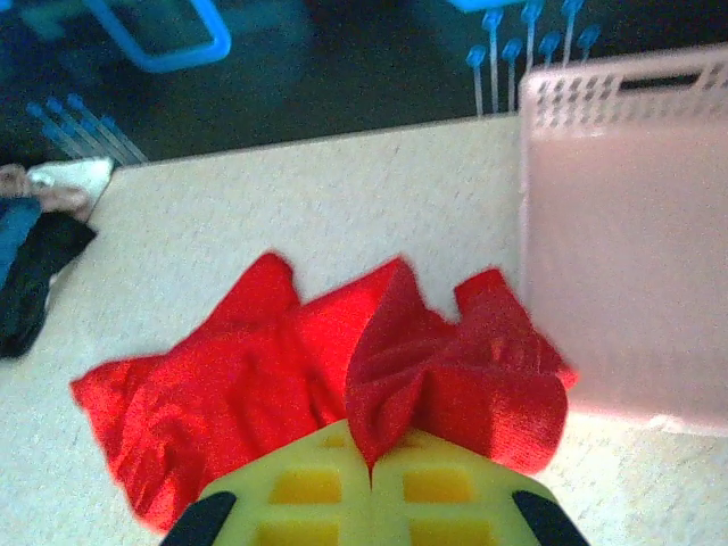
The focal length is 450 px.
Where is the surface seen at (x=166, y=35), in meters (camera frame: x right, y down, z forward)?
(-0.221, -0.269, 0.490)

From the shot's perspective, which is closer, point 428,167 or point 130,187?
point 428,167

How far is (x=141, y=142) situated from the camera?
0.645 metres

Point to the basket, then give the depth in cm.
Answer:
[625, 240], 42.2 cm

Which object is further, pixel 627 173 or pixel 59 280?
pixel 59 280

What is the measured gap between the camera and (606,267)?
0.415 meters

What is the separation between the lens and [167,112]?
589 millimetres

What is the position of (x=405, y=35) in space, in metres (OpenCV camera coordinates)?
(0.042, -0.252, 0.462)

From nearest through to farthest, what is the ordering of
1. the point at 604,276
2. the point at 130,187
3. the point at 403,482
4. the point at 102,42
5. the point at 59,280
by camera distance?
1. the point at 403,482
2. the point at 604,276
3. the point at 102,42
4. the point at 59,280
5. the point at 130,187

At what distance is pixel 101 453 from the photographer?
18.62 inches

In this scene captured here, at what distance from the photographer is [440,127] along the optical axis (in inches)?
21.83

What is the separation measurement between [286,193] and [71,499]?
41.2cm

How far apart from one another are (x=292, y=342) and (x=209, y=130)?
346 mm

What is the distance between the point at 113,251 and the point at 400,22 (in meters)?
0.477

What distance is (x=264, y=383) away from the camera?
0.438 meters

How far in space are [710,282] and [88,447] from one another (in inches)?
25.07

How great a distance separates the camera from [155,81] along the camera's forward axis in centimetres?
54.6

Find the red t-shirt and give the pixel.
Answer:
[455,364]

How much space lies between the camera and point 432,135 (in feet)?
1.813
